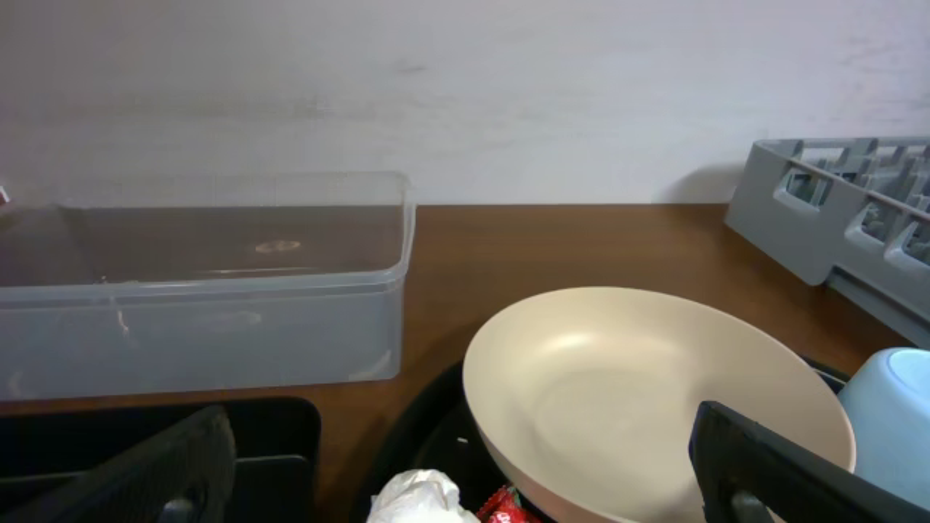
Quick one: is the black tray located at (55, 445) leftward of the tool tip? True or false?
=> True.
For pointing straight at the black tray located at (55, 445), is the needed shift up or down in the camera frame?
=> Down.
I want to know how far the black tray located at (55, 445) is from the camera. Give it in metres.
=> 0.266 m.
